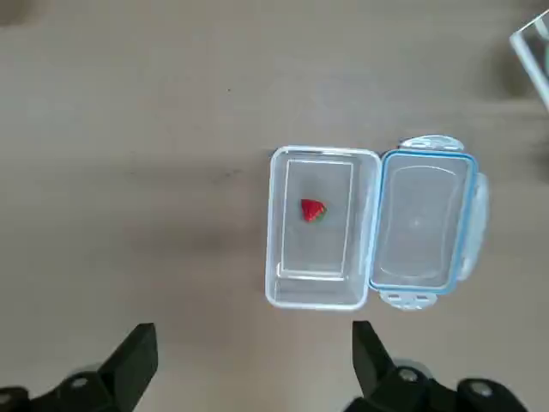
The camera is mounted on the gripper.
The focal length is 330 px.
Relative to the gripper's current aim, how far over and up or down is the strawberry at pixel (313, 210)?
Right by 2.4 inches and up by 0.6 inches
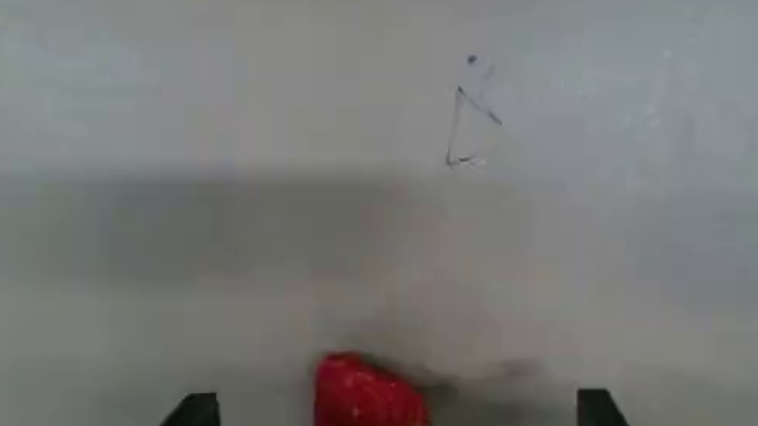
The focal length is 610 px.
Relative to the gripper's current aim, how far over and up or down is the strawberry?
Left by 0.4 inches and down by 0.3 inches
